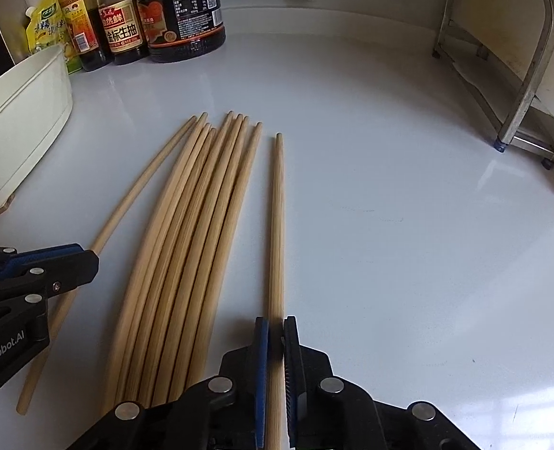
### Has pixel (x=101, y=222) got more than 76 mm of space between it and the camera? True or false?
true

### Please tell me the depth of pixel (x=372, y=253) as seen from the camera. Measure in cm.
14.5

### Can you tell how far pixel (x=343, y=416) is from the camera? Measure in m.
0.059

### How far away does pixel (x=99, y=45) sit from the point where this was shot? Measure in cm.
31.1

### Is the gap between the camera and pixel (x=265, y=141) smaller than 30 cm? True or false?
true

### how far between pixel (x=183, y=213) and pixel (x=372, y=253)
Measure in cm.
10.4

